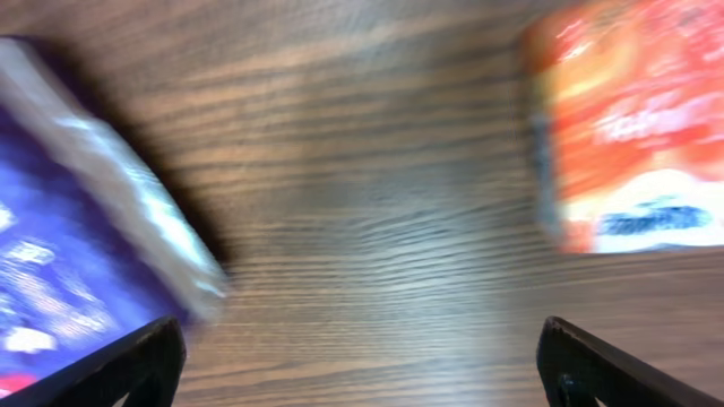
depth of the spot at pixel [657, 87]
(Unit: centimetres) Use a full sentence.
The distance between the lens and the spot at pixel [657, 87] is 9.4 cm.
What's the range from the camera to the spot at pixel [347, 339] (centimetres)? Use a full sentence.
The camera is separated from the spot at pixel [347, 339] by 19.8 cm.
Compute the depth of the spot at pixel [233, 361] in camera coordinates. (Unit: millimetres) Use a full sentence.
Seen from the camera, the spot at pixel [233, 361] lies at a depth of 223 mm.
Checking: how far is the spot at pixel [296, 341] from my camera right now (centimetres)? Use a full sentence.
The spot at pixel [296, 341] sits 20.5 cm from the camera.
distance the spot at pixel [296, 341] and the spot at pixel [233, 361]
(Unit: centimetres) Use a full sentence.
As the crow flies, the spot at pixel [296, 341] to the spot at pixel [233, 361] is 4.9 cm.
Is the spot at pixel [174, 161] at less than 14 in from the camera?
Yes
